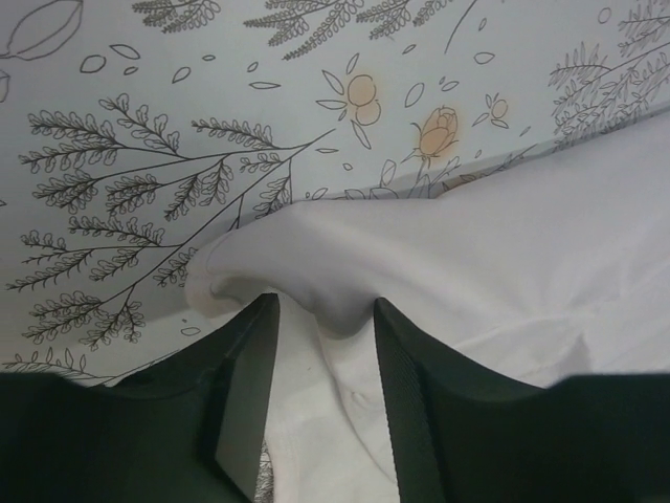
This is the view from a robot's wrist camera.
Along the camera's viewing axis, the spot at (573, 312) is 9.9 inches out.
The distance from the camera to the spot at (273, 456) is 8.2 inches.
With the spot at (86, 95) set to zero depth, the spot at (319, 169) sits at 1.5 inches.
